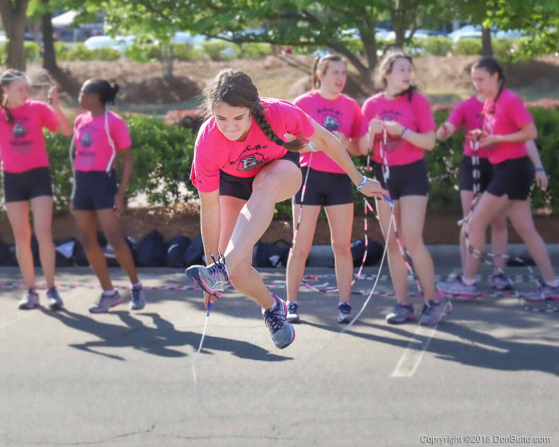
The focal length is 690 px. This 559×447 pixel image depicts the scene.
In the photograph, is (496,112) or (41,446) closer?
(41,446)

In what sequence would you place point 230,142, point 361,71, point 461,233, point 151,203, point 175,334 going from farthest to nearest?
point 361,71 → point 151,203 → point 461,233 → point 175,334 → point 230,142

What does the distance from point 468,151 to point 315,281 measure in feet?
6.67

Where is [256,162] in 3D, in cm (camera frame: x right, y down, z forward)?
(-13, -33, 375)

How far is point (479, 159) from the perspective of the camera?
6.80 m

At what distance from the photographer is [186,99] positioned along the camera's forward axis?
2942 cm

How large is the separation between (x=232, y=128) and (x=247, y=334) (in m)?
2.03

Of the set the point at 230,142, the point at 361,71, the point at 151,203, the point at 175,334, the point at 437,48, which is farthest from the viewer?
the point at 437,48

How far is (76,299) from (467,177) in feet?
13.8

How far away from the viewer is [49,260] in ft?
22.7

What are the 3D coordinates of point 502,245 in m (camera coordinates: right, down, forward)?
(2.28, 0.22, 7.09)

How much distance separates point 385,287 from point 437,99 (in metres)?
21.2

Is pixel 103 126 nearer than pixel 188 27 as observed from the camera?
Yes

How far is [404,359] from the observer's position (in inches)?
206

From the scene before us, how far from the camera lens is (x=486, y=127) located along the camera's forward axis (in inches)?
255

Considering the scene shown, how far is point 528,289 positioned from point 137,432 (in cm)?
452

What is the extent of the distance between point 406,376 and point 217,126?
2374 mm

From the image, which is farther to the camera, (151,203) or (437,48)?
(437,48)

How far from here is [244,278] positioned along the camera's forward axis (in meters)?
3.72

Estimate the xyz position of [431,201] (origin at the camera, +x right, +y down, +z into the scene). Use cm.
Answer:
(196, -29, 895)

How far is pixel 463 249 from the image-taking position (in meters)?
7.00

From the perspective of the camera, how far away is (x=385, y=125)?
16.8 ft

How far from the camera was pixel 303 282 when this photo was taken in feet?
18.1
